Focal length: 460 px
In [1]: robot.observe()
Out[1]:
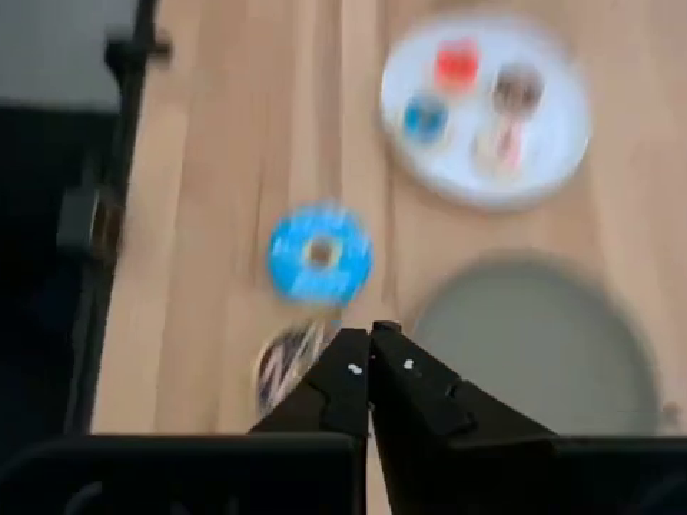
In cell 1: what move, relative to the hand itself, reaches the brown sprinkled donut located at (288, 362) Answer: 35 mm left, 132 mm down, 192 mm forward
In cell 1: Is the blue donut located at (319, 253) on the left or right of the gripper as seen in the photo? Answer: left
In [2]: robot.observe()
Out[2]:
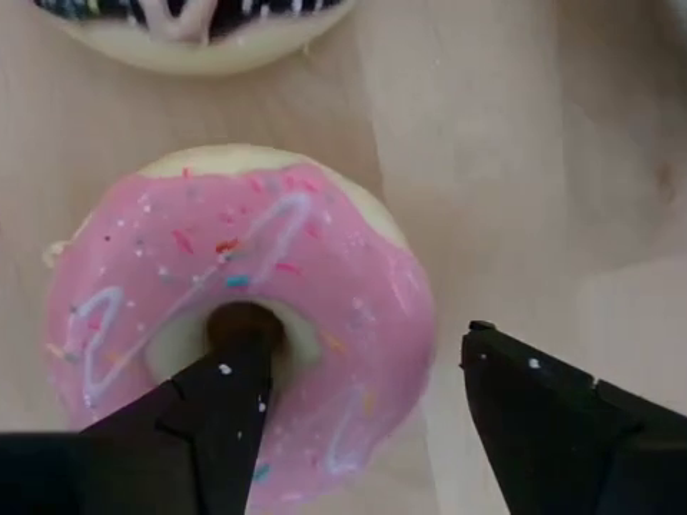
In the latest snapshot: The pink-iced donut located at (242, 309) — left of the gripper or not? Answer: yes
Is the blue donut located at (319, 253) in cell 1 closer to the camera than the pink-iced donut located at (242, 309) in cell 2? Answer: no
